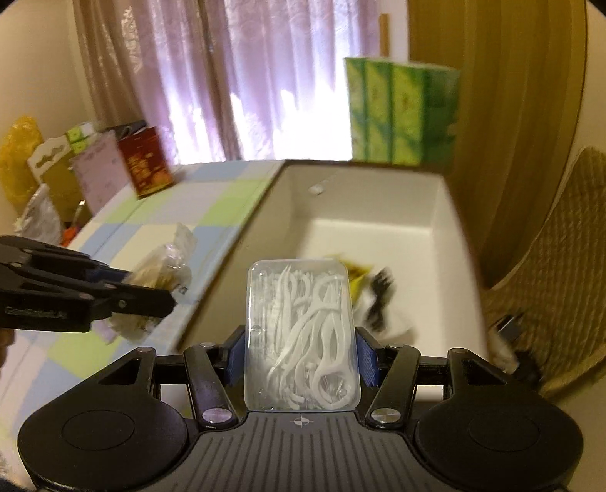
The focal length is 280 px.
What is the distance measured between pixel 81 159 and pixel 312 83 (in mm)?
1163

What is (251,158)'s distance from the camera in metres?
1.588

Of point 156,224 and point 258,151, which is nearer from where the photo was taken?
point 156,224

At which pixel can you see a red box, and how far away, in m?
(147,166), 0.599 m

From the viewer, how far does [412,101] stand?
1.335 ft

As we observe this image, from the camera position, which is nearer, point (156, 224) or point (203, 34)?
point (156, 224)

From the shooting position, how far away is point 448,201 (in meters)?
0.350

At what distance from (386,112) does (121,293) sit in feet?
1.670

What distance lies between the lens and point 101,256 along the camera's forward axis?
0.486 metres

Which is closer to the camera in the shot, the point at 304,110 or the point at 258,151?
the point at 304,110

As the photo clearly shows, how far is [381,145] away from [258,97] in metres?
1.110

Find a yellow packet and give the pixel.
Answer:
(355,271)

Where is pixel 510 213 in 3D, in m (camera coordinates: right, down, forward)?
(0.596, -0.104, 0.671)

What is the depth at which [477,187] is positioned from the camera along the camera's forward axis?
65.4cm

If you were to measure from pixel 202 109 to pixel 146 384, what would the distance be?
5.401 feet

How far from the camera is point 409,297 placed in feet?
1.178

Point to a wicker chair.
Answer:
(551, 267)

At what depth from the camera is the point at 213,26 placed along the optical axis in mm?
1087

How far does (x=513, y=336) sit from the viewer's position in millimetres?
544

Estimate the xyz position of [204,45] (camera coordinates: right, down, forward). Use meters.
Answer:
(-0.498, -1.045, 1.157)
